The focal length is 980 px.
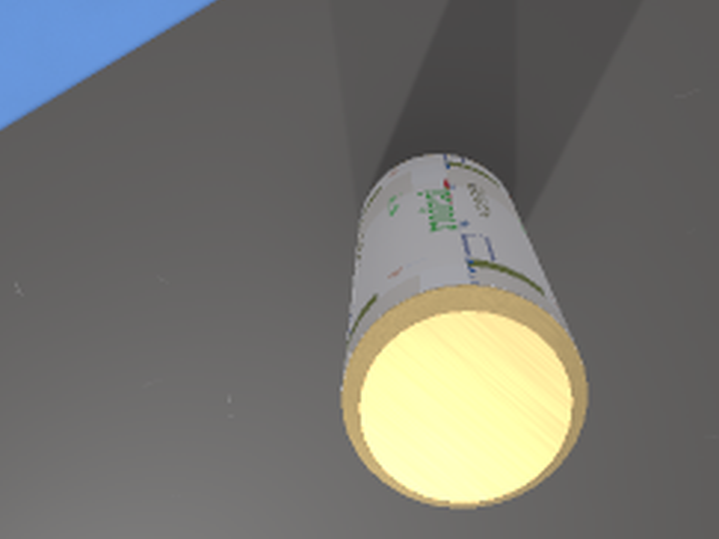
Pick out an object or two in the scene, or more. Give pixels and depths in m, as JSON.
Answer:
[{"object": "can", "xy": [457, 342], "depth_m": 0.203}]

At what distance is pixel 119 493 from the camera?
37.2 cm

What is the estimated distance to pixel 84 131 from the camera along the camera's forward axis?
0.327 metres

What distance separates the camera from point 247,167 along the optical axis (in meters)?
0.329

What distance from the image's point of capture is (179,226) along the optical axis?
0.337 meters

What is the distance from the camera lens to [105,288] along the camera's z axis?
34.5cm

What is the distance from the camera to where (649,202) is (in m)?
0.329

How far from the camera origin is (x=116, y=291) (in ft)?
1.134
